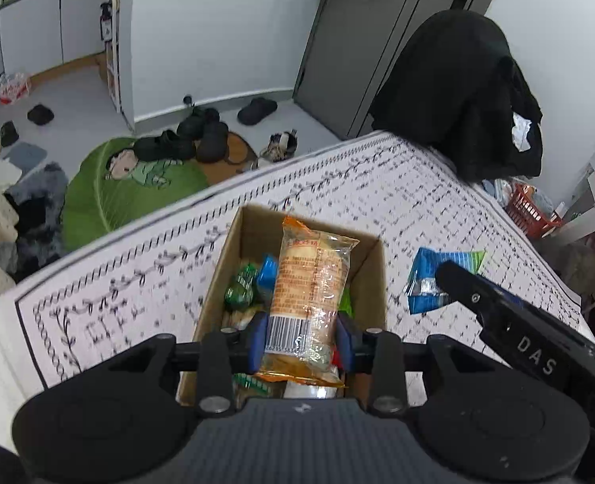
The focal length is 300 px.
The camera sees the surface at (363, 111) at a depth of 131.0 cm.
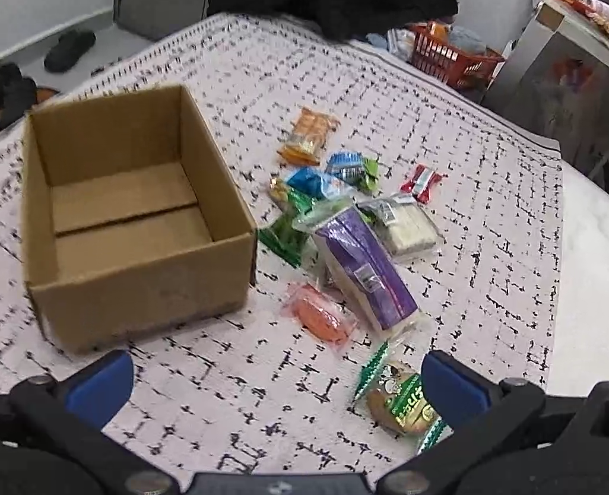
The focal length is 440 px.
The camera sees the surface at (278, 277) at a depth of 39.5 cm.
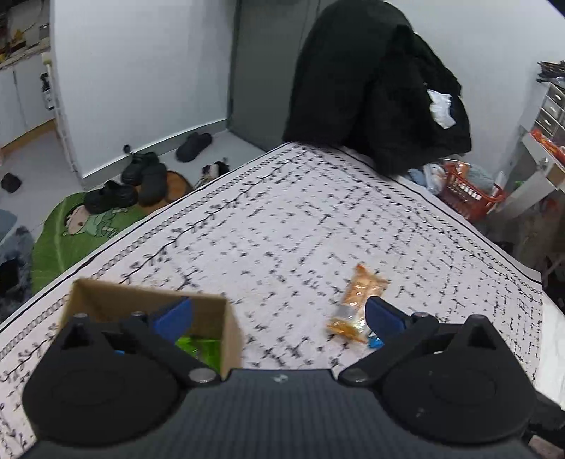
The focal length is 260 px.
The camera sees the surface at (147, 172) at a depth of 108.4 cm.
